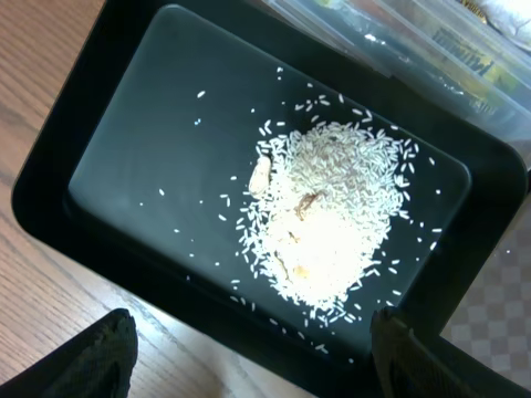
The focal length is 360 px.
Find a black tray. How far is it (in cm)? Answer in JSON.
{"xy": [153, 153], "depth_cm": 25.3}
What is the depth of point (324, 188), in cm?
24.5
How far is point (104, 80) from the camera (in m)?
0.239
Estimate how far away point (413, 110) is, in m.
0.221
